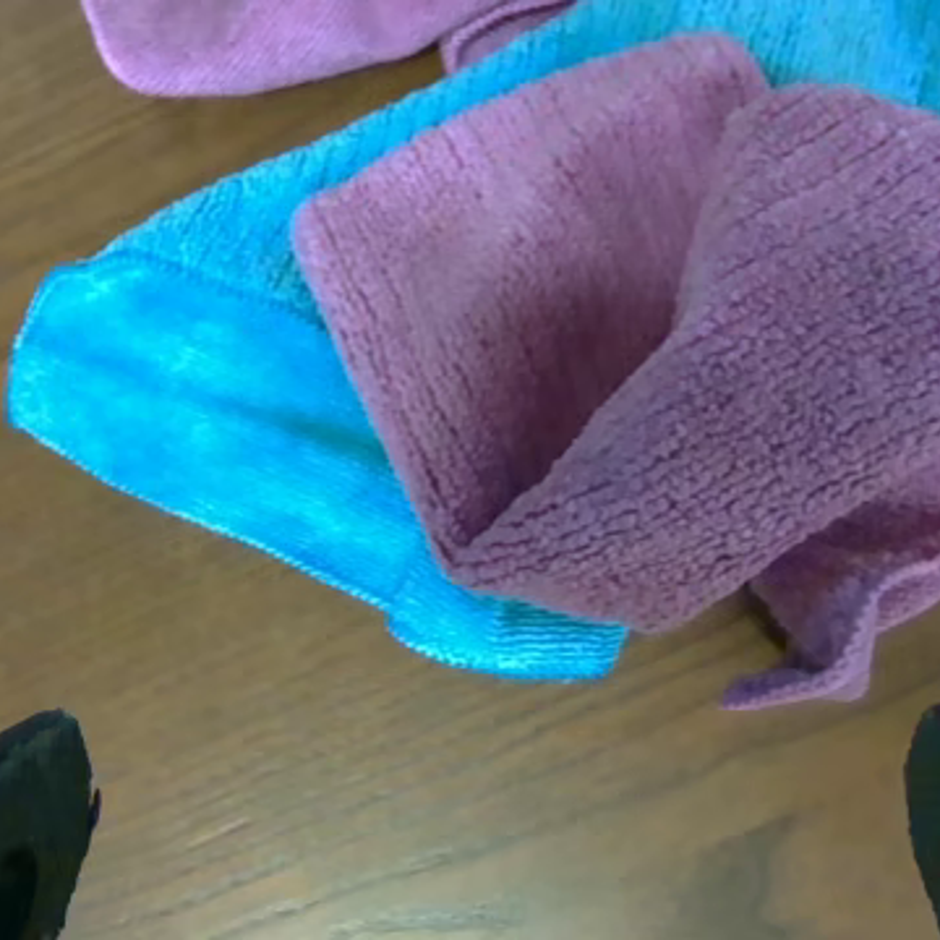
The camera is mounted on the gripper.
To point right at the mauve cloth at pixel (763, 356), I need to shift 48 millimeters to the right and 28 millimeters up.
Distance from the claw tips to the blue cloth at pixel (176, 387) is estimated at 180 millimeters.
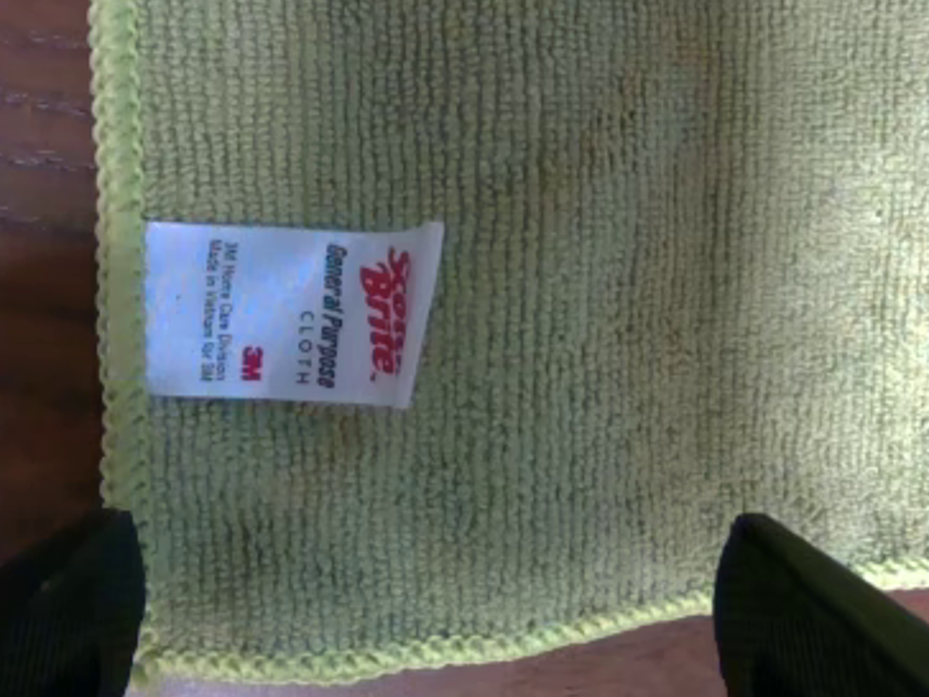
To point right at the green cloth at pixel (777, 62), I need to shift 50 millimeters to the right and 47 millimeters up.
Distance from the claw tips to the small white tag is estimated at 33 millimeters.
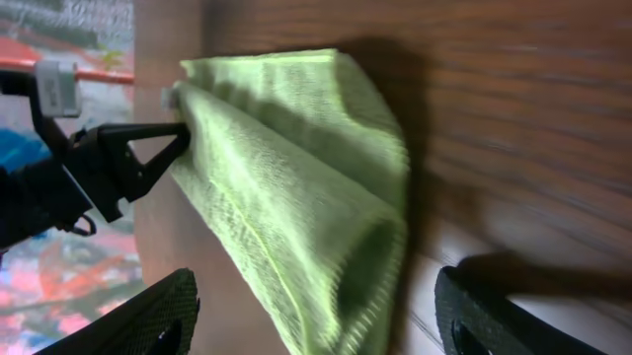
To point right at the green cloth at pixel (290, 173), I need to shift 9 millimeters to the left and 22 millimeters up.
